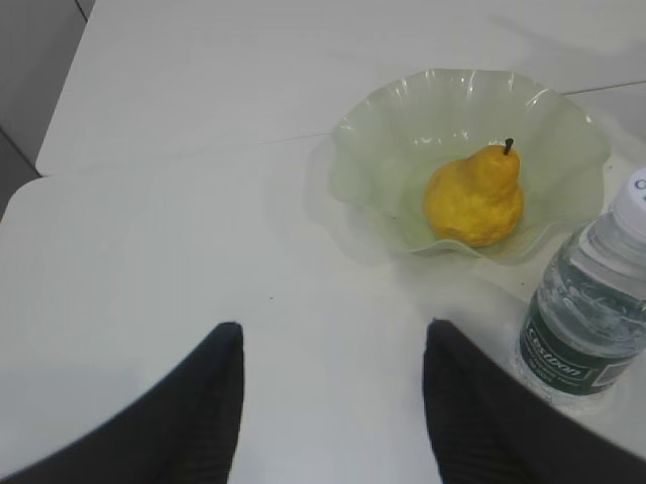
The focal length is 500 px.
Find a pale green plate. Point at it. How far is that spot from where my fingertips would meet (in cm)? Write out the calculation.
Where the fingertips would meet: at (333, 356), depth ≈ 12.0 cm
Pale green plate: at (431, 118), depth ≈ 47.6 cm
Forward = object depth - fingertip depth = 47.6 - 12.0 = 35.6 cm
Right of the fingertips ≈ 10.1 cm
Down from the fingertips ≈ -13.4 cm
Distance = √(forward² + right² + down²) = √(35.6² + 10.1² + (-13.4)²) = 39.4 cm
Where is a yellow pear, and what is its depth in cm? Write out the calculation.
Pixel: (474, 201)
Edges: (427, 217), (518, 185)
Apparent size = √((518 - 427)² + (217 - 185)²) = 96 px
Physical size ≈ 6.8 cm
Depth = focal length × physical size / apparent size = 500 × 6.8 / 96 = 35.4 cm
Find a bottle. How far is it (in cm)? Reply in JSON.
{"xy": [583, 327], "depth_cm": 24.4}
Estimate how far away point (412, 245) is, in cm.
39.0
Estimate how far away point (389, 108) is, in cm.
46.6
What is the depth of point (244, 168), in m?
0.492
